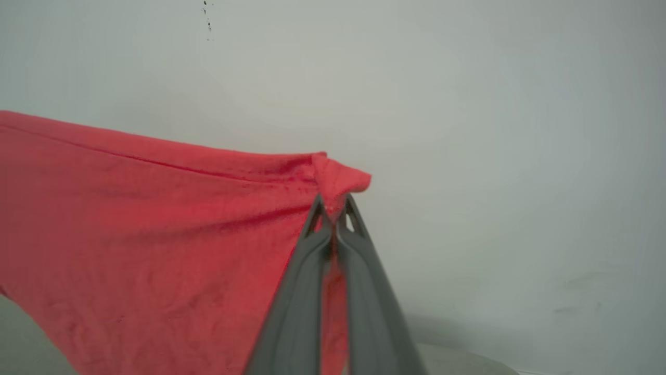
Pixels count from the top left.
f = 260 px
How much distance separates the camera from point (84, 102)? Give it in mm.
460 mm.
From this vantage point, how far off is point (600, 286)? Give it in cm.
46.5 cm.
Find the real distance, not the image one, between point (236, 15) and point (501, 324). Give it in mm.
776 mm.
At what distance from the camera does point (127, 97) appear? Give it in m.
0.440 m.
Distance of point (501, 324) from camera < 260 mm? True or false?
False.
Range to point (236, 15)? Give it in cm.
34.6 cm.
